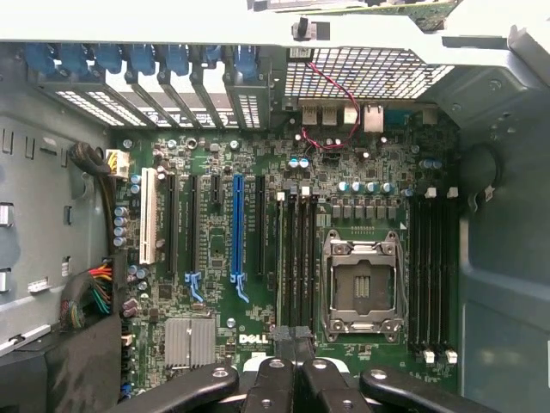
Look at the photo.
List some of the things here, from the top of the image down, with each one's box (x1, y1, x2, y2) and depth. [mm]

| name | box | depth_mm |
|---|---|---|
| blue plastic clip | [25, 43, 56, 76] | 197 |
| blue plastic clip | [58, 43, 89, 76] | 198 |
| blue plastic clip | [129, 44, 156, 76] | 197 |
| blue plastic clip | [94, 44, 122, 74] | 198 |
| blue plastic clip | [164, 45, 189, 76] | 197 |
| blue plastic clip | [234, 46, 258, 79] | 196 |
| green motherboard | [117, 111, 458, 394] | 318 |
| white expansion slot | [139, 168, 157, 264] | 303 |
| blue expansion slot | [230, 174, 249, 303] | 303 |
| black memory slot | [165, 174, 180, 274] | 309 |
| black memory slot | [186, 175, 199, 273] | 307 |
| black memory slot | [255, 176, 266, 275] | 310 |
| black memory slot | [302, 194, 318, 334] | 315 |
| black memory slot | [281, 194, 296, 326] | 316 |
| black memory slot | [293, 197, 307, 326] | 316 |
| black memory slot | [408, 198, 419, 351] | 314 |
| black memory slot | [430, 199, 443, 348] | 318 |
| multicolored wire bundle | [60, 262, 113, 329] | 277 |
| blue plastic clip | [185, 272, 204, 303] | 301 |

